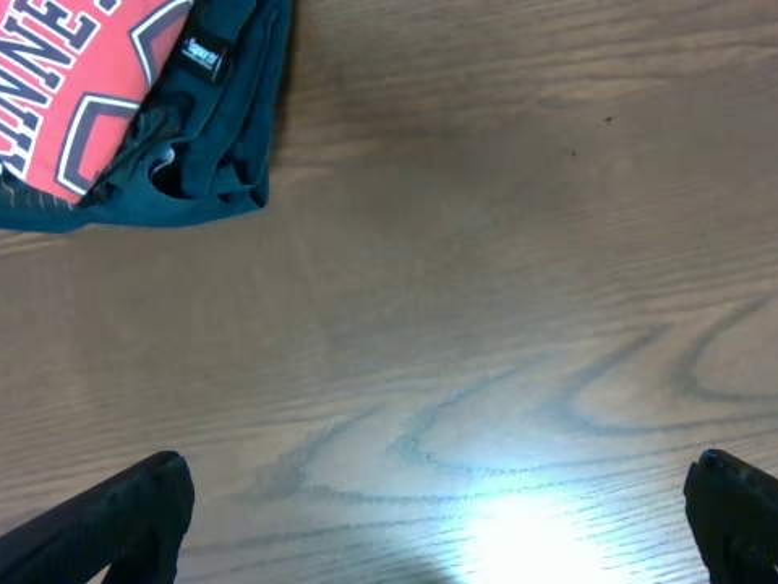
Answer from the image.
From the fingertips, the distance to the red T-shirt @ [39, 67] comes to 338 millimetres.
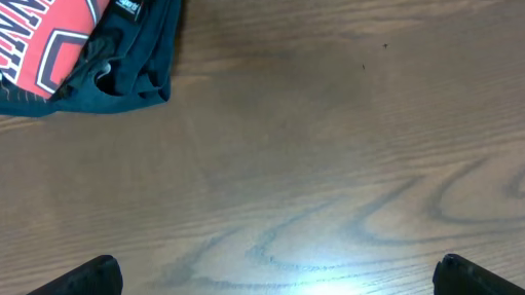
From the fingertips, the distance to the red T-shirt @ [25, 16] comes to 337 millimetres.
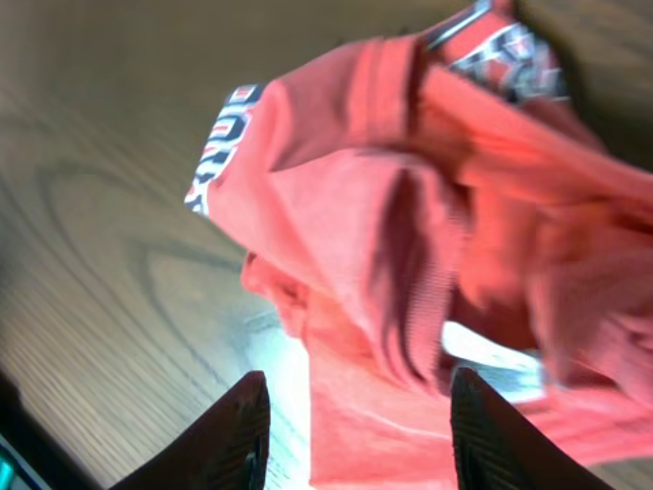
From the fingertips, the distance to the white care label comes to 89 millimetres.
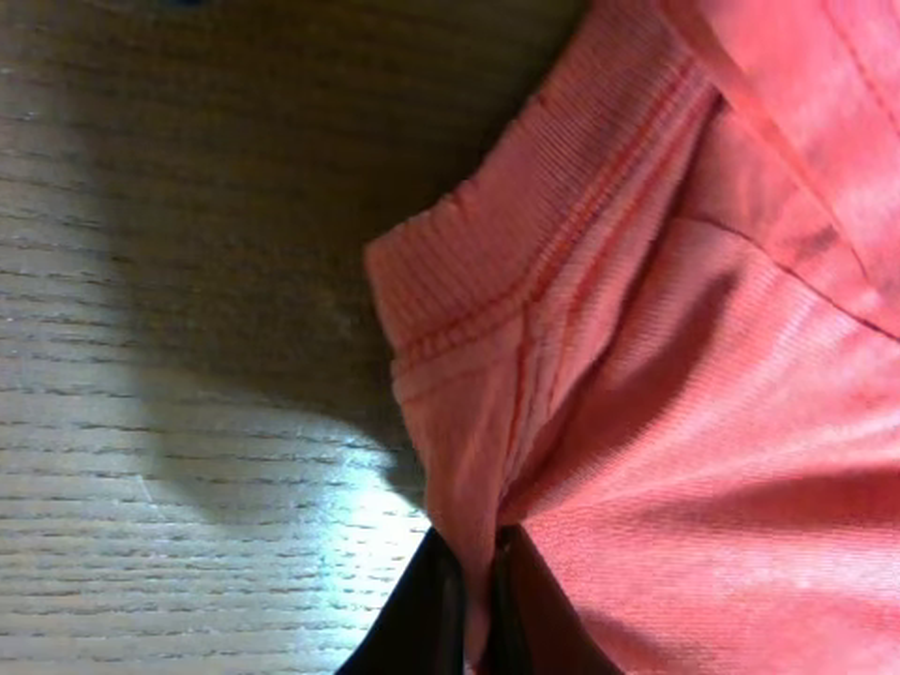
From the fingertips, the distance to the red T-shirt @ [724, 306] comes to 57 millimetres.
